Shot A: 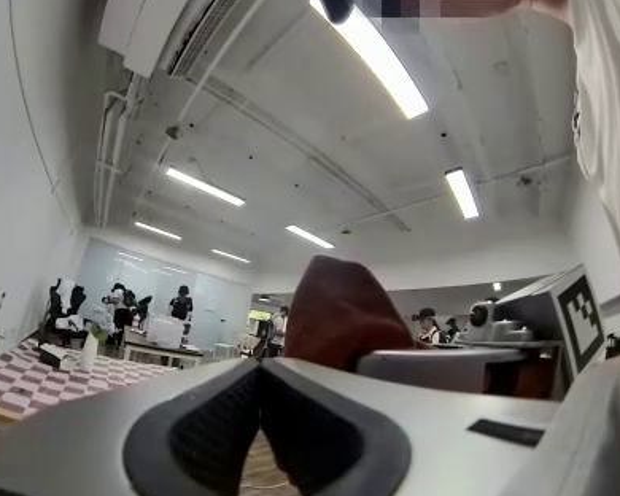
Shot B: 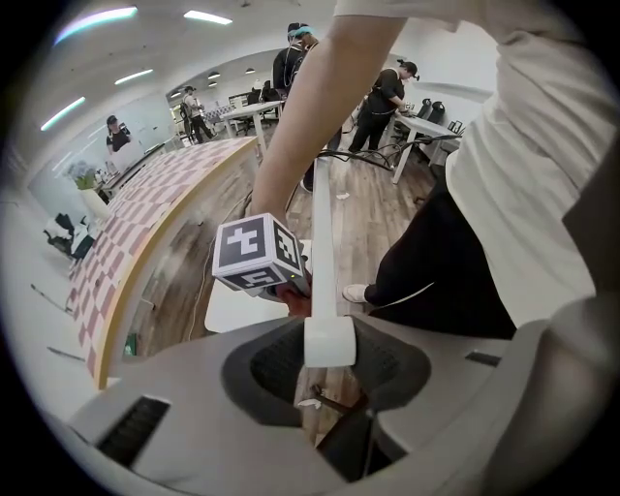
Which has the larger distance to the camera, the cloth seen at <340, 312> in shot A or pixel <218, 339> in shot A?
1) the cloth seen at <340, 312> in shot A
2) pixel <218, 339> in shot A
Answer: 2) pixel <218, 339> in shot A
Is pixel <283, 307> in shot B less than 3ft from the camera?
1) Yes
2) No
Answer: 1) Yes
